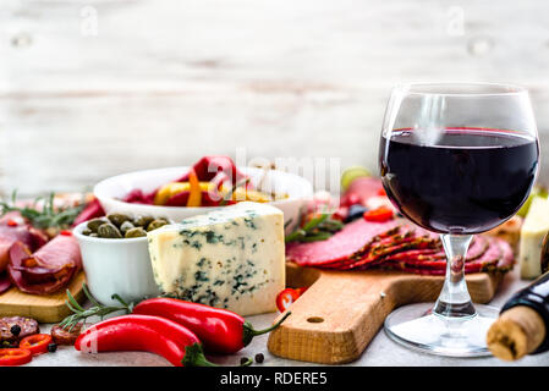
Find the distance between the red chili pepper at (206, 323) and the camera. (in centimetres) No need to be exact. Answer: 62 cm from the camera.
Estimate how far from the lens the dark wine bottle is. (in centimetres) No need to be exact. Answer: The camera is 52 cm from the dark wine bottle.
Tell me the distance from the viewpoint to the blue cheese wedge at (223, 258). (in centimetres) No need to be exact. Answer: 66 cm from the camera.
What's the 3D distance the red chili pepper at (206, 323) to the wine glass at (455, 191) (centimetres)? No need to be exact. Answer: Estimated: 16 cm.
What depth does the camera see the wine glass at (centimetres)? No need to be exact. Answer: It's about 58 cm away.
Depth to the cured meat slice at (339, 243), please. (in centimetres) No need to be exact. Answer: Maybe 76 cm.
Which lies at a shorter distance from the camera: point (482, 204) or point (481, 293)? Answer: The closer one is point (482, 204).
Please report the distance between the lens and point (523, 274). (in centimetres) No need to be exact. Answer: About 74 cm from the camera.
